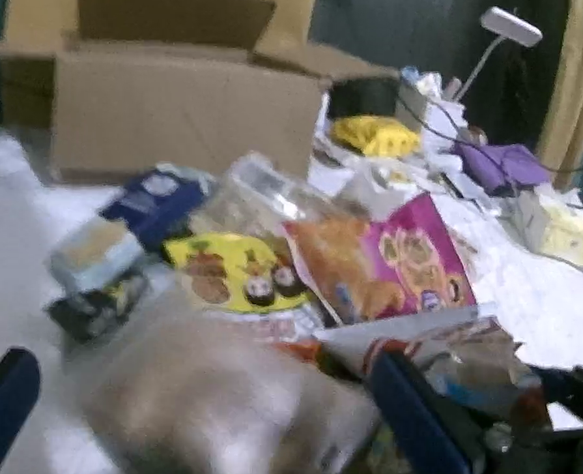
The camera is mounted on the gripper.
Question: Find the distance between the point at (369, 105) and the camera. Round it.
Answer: around 0.68m

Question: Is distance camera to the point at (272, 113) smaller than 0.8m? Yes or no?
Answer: yes

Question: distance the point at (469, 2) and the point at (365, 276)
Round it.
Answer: around 1.15m

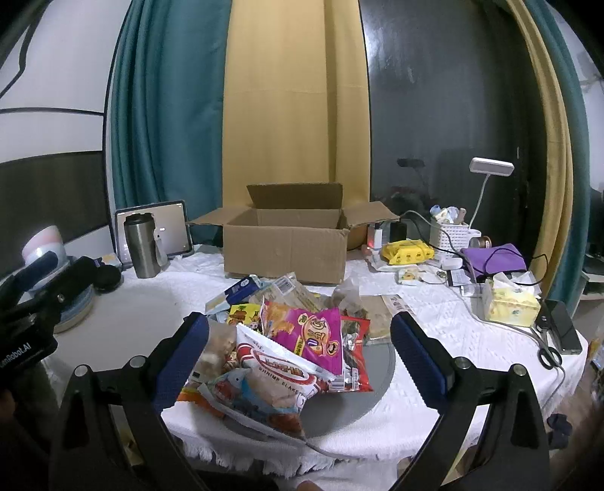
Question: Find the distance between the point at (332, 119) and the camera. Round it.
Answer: around 0.59m

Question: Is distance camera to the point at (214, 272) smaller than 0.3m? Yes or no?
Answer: no

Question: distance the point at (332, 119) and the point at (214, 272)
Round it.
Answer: around 0.53m

